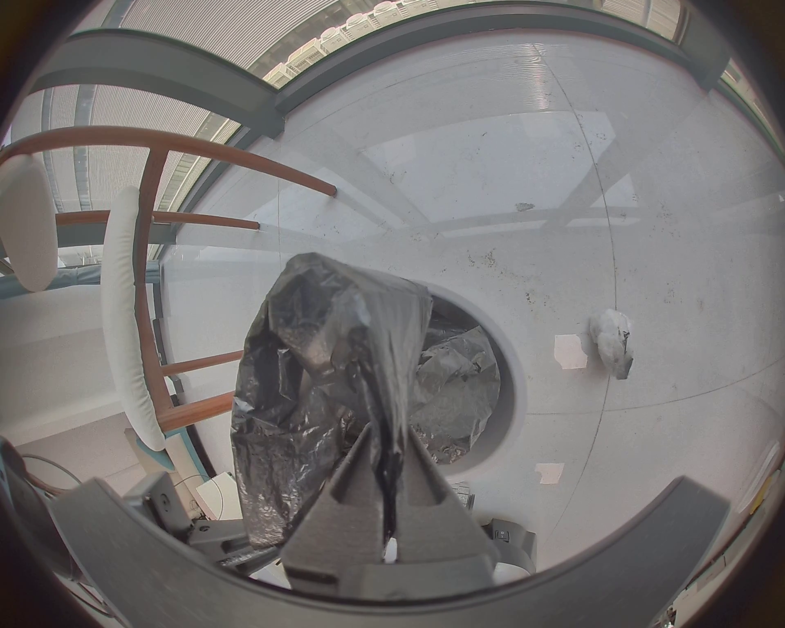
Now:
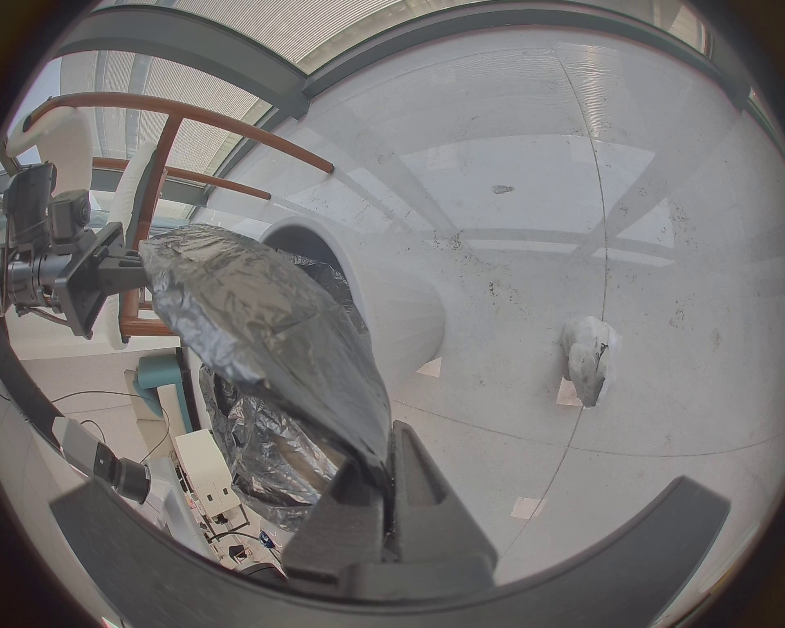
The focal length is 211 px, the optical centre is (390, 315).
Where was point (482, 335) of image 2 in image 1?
[524, 338]
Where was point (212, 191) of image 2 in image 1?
[181, 227]
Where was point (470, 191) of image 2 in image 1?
[496, 210]
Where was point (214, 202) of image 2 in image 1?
[186, 238]
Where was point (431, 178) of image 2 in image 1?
[455, 198]
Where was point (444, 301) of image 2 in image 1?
[487, 314]
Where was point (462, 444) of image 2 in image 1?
[519, 431]
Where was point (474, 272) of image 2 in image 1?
[511, 285]
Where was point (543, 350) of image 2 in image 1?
[574, 341]
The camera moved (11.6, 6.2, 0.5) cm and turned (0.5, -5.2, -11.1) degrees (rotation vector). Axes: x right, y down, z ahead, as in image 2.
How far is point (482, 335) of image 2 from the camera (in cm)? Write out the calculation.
In image 1: (524, 338)
Lens distortion: too large to triangulate
Depth by eye ~ 31.2 cm
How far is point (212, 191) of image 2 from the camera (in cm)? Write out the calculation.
In image 1: (181, 227)
Lens distortion: too large to triangulate
Depth by eye ~ 120.3 cm
